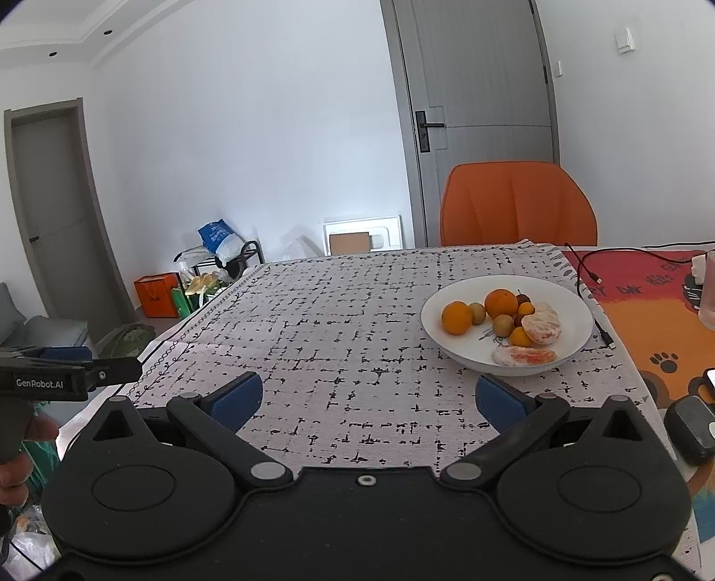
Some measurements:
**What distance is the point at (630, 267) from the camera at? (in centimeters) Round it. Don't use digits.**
Forty-nine centimetres.

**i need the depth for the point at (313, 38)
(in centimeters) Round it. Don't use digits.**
One hundred forty-eight centimetres.

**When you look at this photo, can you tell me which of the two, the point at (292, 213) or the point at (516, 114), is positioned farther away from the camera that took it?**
The point at (292, 213).

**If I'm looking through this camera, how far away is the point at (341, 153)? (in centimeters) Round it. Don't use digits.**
One hundred seventy-eight centimetres.

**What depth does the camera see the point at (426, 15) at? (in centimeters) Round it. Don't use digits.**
One hundred thirty-two centimetres.

